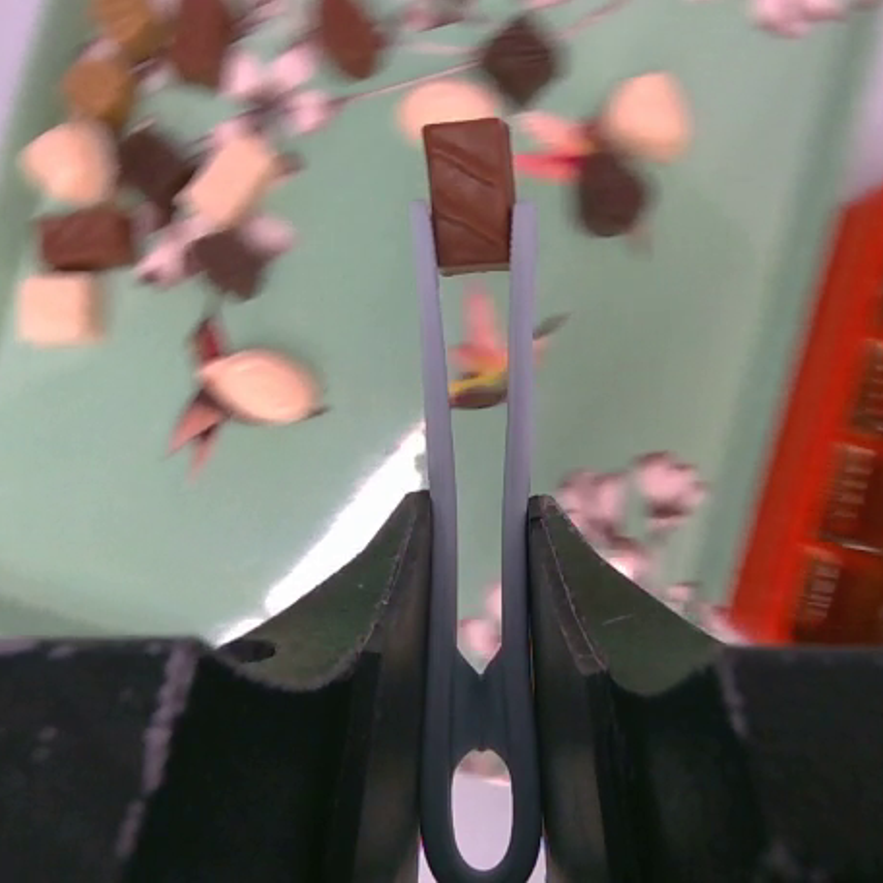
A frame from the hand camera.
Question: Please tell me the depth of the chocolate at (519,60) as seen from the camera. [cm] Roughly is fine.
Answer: Its depth is about 28 cm.

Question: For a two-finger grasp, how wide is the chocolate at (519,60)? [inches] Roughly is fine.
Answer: It measures about 1 in.

